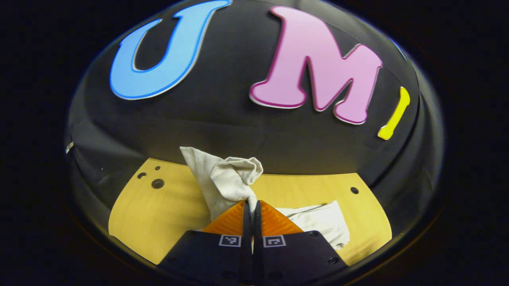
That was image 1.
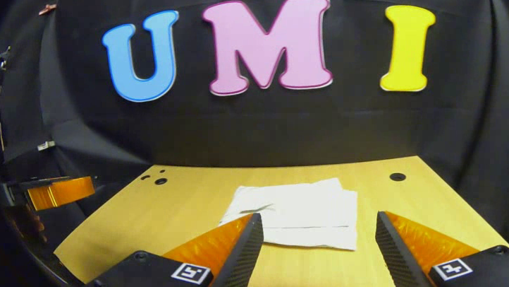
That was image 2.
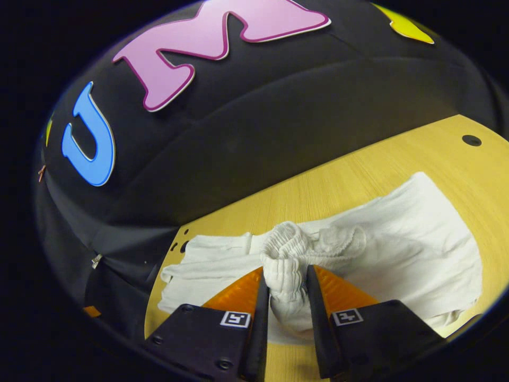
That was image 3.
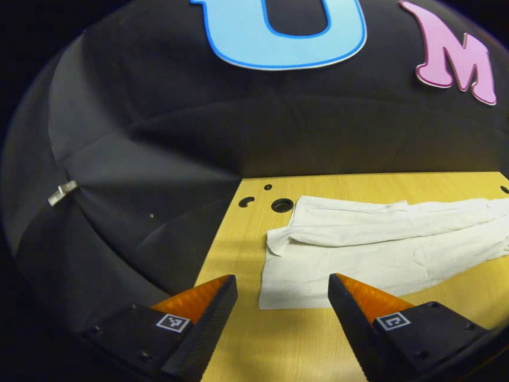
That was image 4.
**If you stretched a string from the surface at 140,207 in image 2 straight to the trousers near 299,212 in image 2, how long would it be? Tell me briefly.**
Around 21.2 inches.

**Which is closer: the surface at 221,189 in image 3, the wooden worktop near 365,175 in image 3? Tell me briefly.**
Looks like the wooden worktop near 365,175 in image 3.

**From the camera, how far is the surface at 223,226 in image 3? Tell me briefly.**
17.8 inches or so.

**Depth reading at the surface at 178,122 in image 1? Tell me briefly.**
10.7 inches from the camera.

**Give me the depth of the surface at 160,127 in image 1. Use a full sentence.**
The camera is 10.9 inches from the surface at 160,127 in image 1.

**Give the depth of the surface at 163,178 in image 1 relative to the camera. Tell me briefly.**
Roughly 14.6 inches from the viewpoint.

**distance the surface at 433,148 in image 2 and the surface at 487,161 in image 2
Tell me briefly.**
Roughly 9.7 inches.

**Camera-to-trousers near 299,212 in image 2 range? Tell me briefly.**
I'd say 21.0 inches.

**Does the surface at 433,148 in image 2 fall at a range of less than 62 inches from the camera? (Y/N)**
Y

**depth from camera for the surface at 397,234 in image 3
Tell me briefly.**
Depth: 5.3 inches.

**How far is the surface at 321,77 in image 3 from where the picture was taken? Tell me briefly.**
Its depth is about 9.1 inches.

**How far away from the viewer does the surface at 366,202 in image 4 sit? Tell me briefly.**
Approximately 15.6 inches.

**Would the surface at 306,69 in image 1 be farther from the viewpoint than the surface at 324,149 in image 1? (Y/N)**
N

